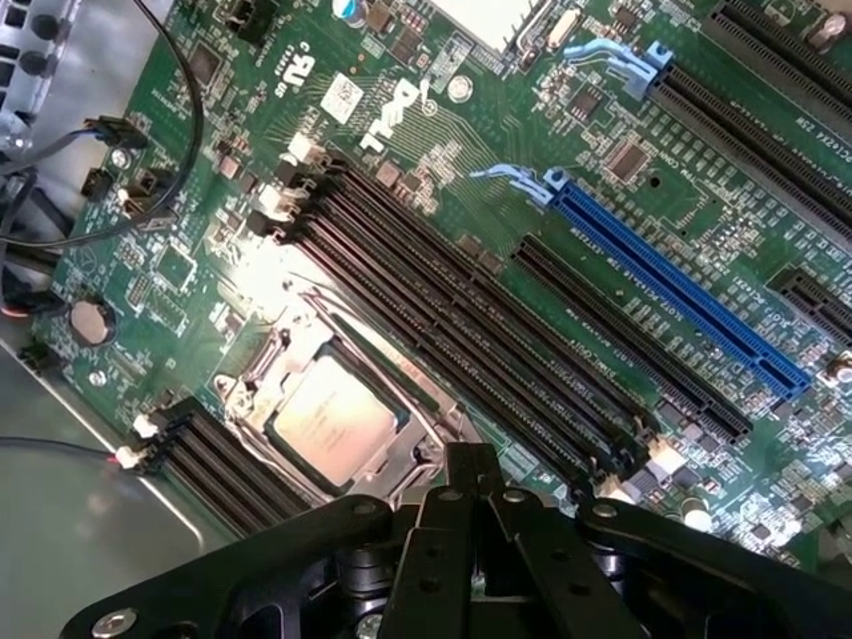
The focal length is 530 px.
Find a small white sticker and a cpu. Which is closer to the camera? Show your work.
Small white sticker: pixel (342, 97), depth: about 17.9 cm
Cpu: pixel (334, 420), depth: about 19.9 cm
Compare the depths: 17.9 < 19.9
Closer to the camera: small white sticker
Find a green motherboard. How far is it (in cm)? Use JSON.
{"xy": [401, 148], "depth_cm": 17.7}
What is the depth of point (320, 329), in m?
0.19
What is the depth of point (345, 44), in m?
0.17
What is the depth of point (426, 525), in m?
0.10
